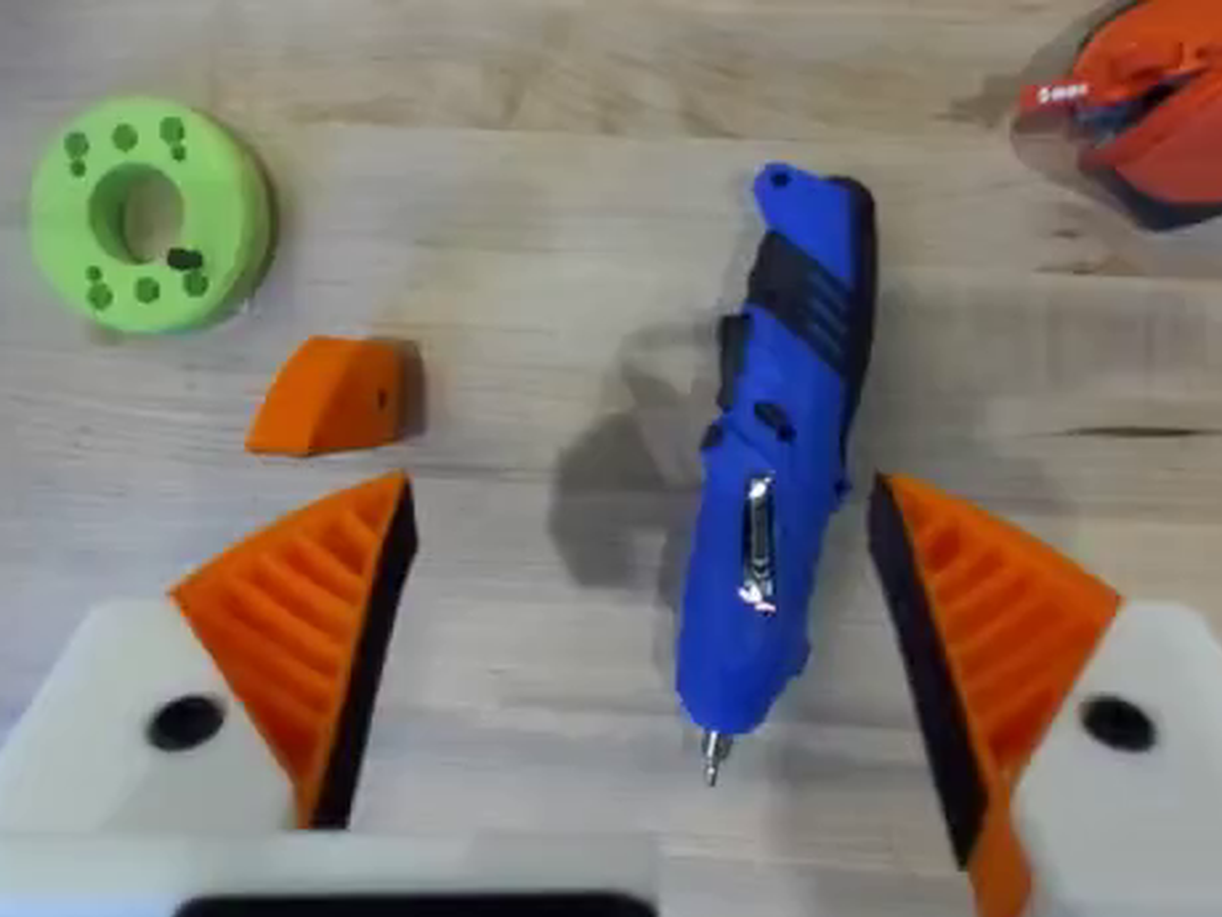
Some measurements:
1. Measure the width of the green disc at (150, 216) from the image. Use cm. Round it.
9 cm
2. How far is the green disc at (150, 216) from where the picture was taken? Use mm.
385 mm
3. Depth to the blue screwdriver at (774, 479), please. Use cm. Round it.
34 cm
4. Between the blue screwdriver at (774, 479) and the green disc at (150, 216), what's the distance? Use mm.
266 mm
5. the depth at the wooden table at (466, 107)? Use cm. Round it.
38 cm
